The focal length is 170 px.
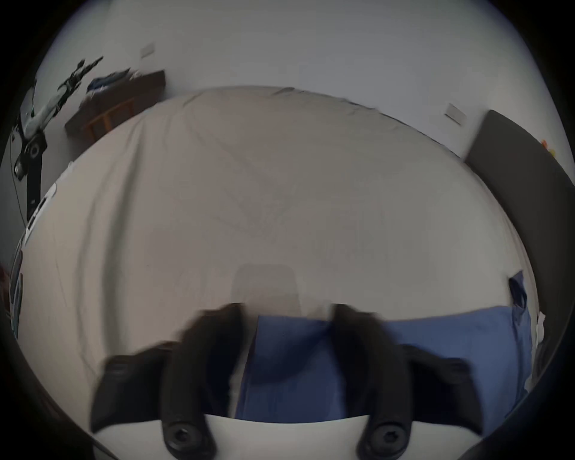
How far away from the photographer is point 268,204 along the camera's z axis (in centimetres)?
16.7

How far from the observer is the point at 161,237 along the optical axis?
0.425 ft

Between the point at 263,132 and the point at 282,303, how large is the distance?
0.284 m

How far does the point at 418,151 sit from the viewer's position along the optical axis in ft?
1.269

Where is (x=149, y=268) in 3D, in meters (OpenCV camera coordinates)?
(-0.116, 0.032, 0.111)

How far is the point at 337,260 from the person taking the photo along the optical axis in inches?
5.43

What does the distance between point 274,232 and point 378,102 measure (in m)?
1.073

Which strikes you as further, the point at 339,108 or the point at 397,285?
the point at 339,108

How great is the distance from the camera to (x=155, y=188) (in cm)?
16.5

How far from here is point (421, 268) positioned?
141 mm

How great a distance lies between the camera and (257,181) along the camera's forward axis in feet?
0.611

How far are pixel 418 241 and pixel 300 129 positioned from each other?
28.8 centimetres

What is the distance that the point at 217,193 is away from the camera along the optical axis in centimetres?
16.8

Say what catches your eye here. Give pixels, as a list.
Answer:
- shirt [289,344]

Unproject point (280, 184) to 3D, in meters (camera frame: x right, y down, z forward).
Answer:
(-0.008, -0.052, 0.187)

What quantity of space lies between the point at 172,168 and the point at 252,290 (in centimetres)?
20.1

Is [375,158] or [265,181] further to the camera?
[375,158]

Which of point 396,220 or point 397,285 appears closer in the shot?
point 397,285
